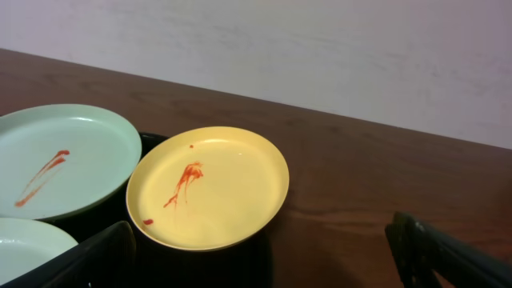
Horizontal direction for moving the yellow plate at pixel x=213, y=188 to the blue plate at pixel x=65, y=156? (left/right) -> left
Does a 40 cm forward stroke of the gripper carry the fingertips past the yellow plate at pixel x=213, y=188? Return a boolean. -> true
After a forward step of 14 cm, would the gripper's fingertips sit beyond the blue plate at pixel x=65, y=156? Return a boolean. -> false
